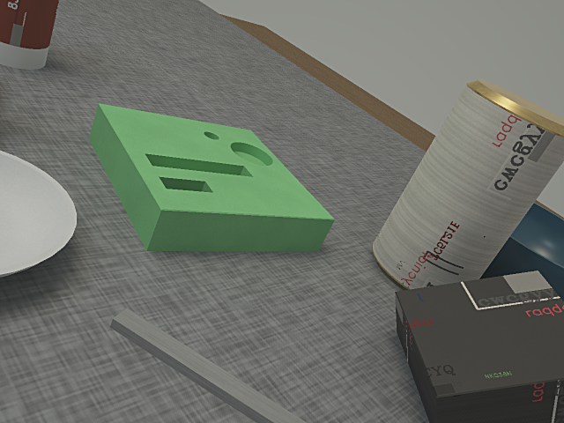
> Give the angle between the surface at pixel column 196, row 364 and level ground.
0°
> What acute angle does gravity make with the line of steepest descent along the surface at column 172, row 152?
90°
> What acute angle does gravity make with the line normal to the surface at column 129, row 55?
0°
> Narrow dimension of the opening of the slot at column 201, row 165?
0.5 in
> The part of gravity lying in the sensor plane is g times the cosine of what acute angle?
25°
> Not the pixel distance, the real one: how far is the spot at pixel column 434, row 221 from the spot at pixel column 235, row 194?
4.4 in
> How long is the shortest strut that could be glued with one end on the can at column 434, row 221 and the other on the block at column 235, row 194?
1.5 in
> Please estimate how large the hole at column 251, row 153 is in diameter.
1.1 in
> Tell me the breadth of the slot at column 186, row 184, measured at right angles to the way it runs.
0.4 in
